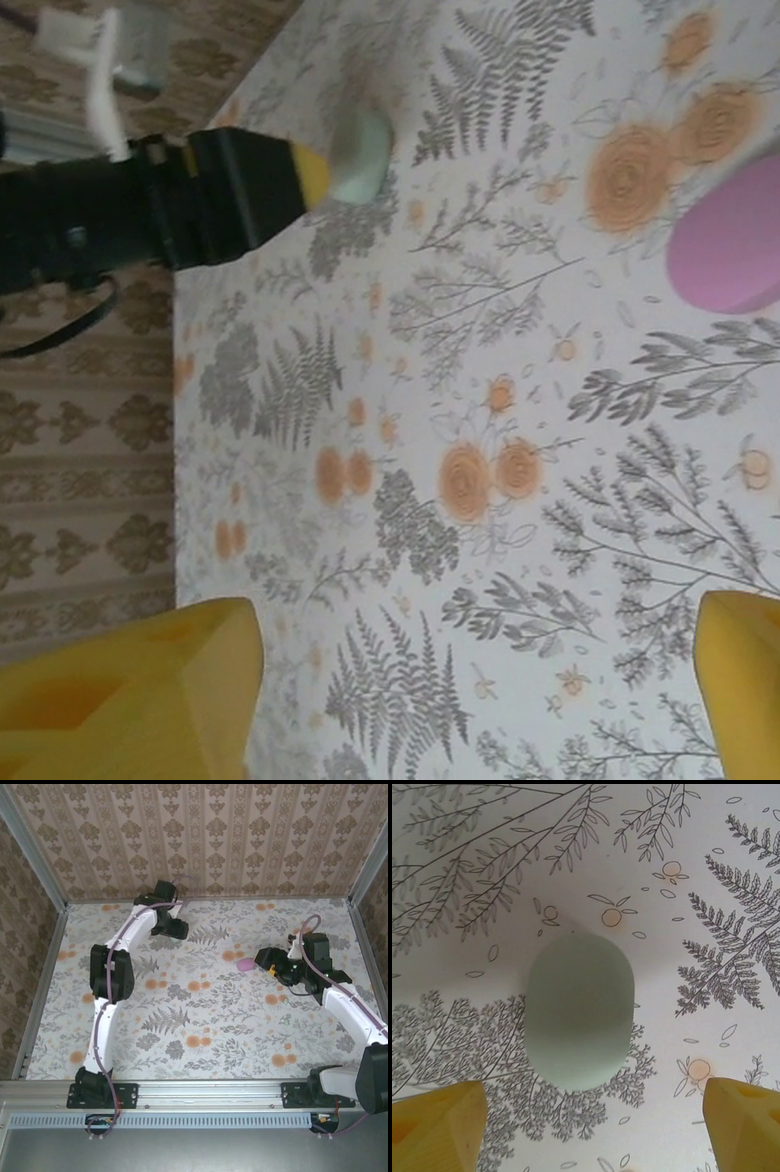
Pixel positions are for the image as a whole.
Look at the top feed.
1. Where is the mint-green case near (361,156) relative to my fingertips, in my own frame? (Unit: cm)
Left 7 centimetres, up 2 centimetres and forward 36 centimetres
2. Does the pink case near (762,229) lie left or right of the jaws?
Right
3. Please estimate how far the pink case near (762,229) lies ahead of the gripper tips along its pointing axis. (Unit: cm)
Around 14 centimetres
